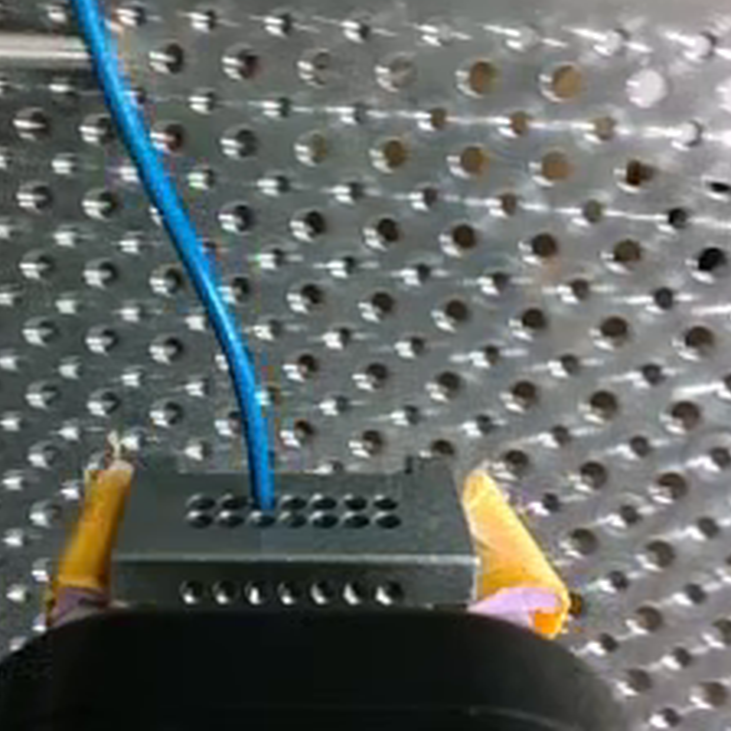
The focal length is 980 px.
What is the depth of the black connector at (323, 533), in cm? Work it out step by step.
True span ≈ 3.9 cm
Endpoints: (119, 533), (468, 533)
Span in pixels = 468 - 119 = 349 px
Depth = focal length · true span / span in pixels = 980 · 3.9 / 349 = 11.0 cm
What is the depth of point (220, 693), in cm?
7.6
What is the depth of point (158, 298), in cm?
28.0
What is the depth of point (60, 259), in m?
0.283
